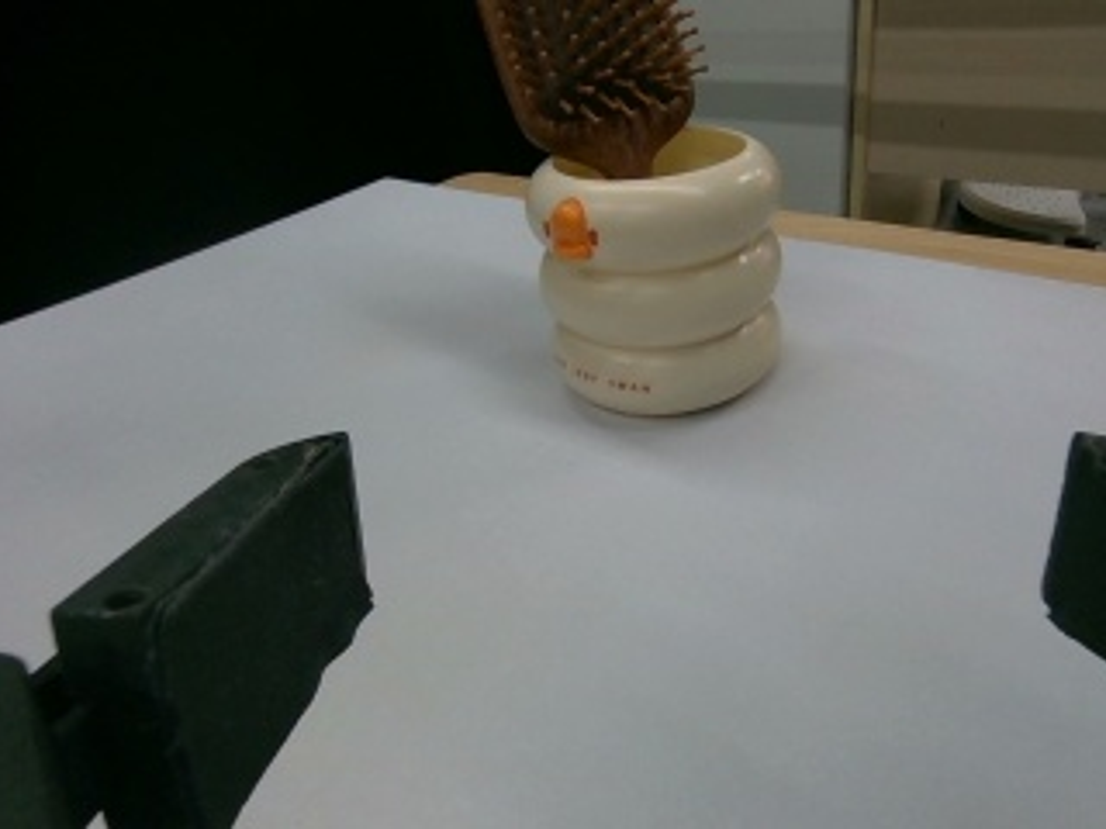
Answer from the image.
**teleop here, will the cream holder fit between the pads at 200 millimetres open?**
yes

